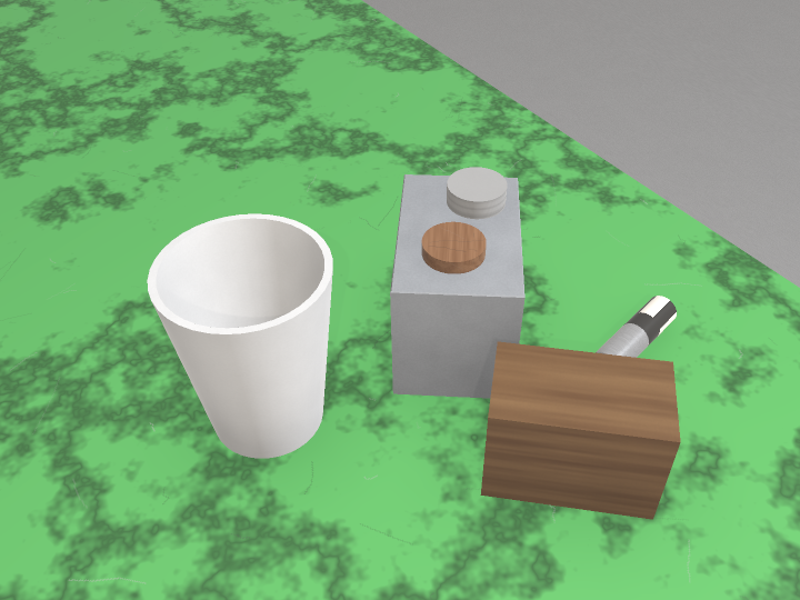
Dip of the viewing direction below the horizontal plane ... 43 degrees
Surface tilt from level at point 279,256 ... 83 degrees
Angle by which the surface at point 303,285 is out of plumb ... 7 degrees
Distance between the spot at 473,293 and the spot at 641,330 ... 96 millimetres
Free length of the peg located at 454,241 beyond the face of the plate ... 6 millimetres
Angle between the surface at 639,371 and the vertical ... 90 degrees
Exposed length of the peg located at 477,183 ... 9 millimetres
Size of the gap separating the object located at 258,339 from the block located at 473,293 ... 24 millimetres
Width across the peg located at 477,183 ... 26 millimetres
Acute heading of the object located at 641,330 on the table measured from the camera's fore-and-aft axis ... 44 degrees
